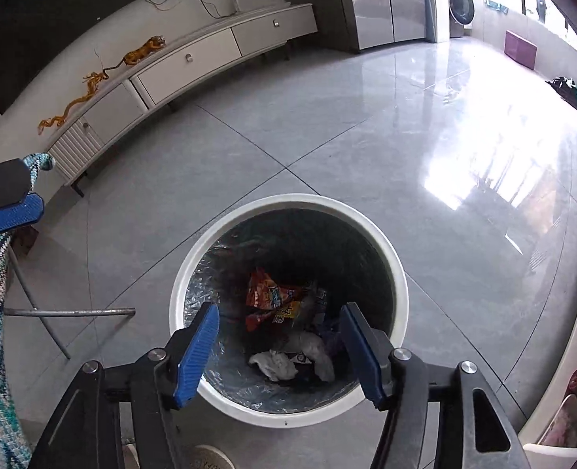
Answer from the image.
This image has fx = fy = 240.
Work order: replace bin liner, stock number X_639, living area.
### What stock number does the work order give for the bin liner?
The stock number for the bin liner is X_639.

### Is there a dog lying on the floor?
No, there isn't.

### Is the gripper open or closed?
Open.

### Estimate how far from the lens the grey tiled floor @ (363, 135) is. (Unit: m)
0.727m

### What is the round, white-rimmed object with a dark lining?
A trash bin.

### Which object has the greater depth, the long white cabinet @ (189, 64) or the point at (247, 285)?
The long white cabinet @ (189, 64)

